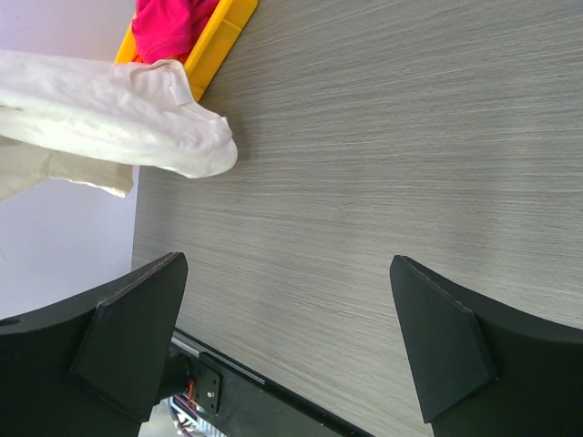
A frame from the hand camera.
Prompt: What depth would a depth sensor at the camera report for the surface at (496, 337)? Measure in mm. Digits only.
Response: 72

Prompt: From where this photo was taken, how far away is the surface at (467, 53)? Measure in mm. Digits only.
Response: 348

Prompt: is the surface at (81, 230) behind the surface at (459, 309) depth-wise
(Y/N)
Response: Y

Prompt: what depth is the surface at (231, 65) at
Measure in mm. Digits only.
Response: 588

Prompt: In this picture, how far from the camera is the surface at (100, 349)? Measure in mm. Digits only.
Response: 84

Prompt: What's the range from the camera to the surface at (371, 69)? Measure in mm. Digits only.
Response: 418

Prompt: How far is the surface at (496, 337) located from the surface at (231, 65)? Measure in mm. Digits only.
Response: 603

Prompt: What's the spatial distance between the surface at (371, 69) and the surface at (467, 53)? Measure in mm. Digits only.
Response: 107

